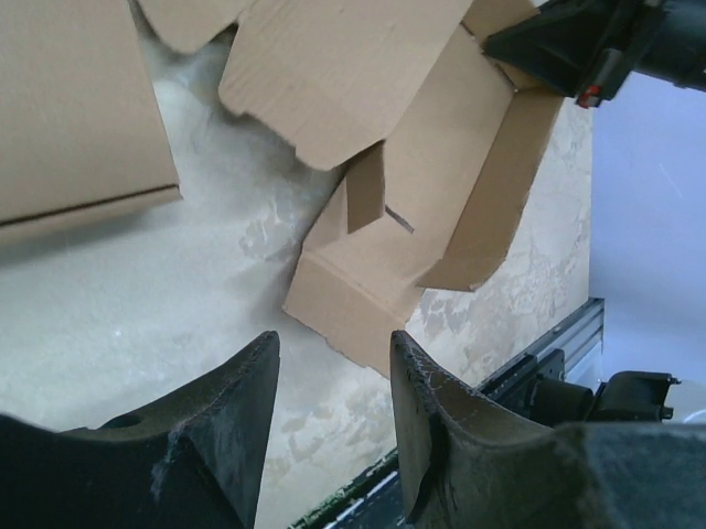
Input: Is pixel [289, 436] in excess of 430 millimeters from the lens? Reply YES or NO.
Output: NO
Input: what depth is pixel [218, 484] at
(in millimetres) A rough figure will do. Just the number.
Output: 82
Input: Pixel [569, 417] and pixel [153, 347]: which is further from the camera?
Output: pixel [569, 417]
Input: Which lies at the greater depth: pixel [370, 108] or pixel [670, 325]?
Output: pixel [670, 325]
